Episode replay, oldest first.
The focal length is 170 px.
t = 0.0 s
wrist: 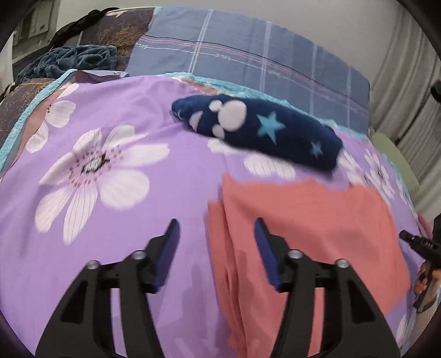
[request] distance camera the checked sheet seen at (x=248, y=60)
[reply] 619 mm.
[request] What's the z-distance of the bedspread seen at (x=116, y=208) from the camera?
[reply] 167 mm.
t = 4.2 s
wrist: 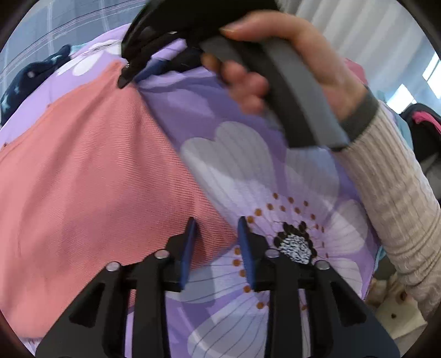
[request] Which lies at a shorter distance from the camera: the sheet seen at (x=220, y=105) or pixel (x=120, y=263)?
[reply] Pixel (x=120, y=263).
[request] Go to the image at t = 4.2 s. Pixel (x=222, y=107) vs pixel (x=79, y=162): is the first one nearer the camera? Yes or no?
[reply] No.
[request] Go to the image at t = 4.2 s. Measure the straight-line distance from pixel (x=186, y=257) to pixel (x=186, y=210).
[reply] 45 mm.
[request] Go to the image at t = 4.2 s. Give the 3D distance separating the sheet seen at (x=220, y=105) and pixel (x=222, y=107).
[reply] 4 mm.
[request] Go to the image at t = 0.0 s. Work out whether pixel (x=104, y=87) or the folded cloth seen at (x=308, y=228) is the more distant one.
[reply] Pixel (x=104, y=87).
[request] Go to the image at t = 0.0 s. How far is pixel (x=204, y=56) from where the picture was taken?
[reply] 578 mm.
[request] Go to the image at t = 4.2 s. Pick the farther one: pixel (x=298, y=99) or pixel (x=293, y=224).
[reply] Pixel (x=293, y=224).
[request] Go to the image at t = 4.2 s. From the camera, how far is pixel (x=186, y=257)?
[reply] 83 mm.
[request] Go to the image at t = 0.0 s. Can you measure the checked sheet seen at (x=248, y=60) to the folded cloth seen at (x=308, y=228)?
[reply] 746 mm.
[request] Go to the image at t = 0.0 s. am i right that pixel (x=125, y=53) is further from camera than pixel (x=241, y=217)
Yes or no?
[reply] Yes.
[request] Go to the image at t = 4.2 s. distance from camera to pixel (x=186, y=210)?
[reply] 124 mm.
